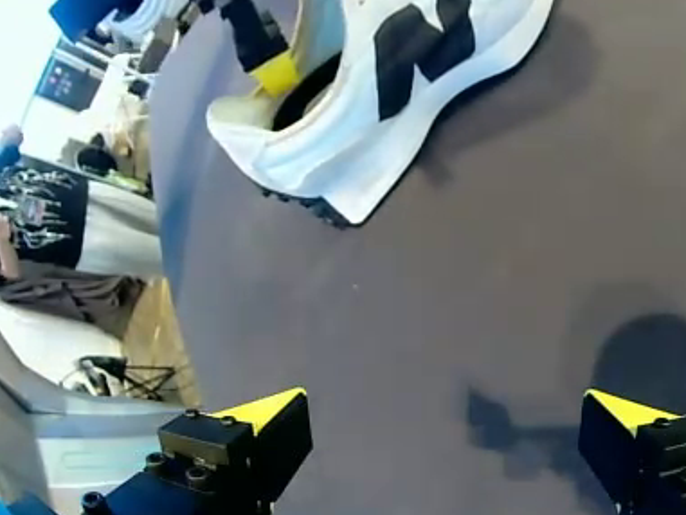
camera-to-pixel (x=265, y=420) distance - 90 mm
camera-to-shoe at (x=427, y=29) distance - 183 mm
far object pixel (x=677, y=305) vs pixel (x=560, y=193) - pixel (x=560, y=193)
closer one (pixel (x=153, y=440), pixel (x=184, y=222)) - pixel (x=184, y=222)
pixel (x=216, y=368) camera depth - 370 mm
